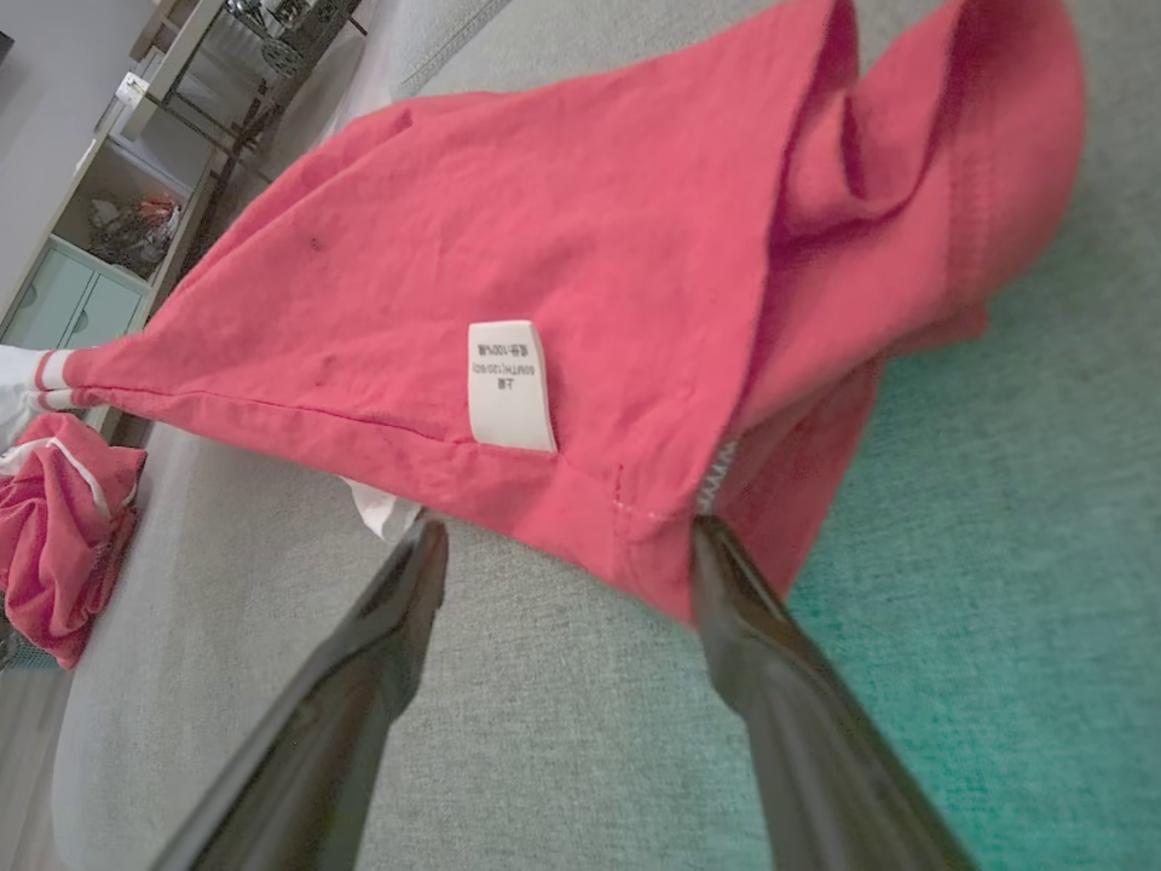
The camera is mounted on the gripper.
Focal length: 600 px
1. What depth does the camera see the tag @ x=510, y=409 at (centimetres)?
15.0 centimetres
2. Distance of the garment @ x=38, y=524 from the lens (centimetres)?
40.2 centimetres
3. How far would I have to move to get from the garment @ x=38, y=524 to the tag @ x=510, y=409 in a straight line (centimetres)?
43.1 centimetres
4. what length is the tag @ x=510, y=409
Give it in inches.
1.2 inches
